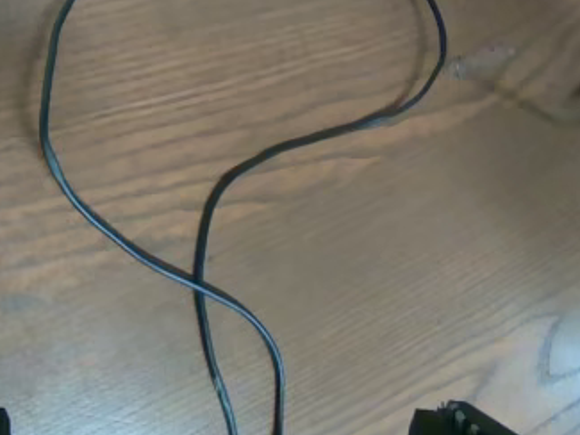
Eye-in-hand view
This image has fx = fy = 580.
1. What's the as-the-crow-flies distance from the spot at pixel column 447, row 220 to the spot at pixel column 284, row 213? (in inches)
Best guess: 5.7 in.
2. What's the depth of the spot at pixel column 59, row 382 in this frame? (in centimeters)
The depth is 30.9 cm.
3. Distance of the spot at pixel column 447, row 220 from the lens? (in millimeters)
Depth: 471 mm.
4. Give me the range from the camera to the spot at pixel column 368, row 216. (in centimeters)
Somewhere near 43.3 cm.
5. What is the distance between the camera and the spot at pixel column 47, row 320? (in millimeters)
Looks like 311 mm.
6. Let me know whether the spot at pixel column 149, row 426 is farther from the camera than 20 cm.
yes
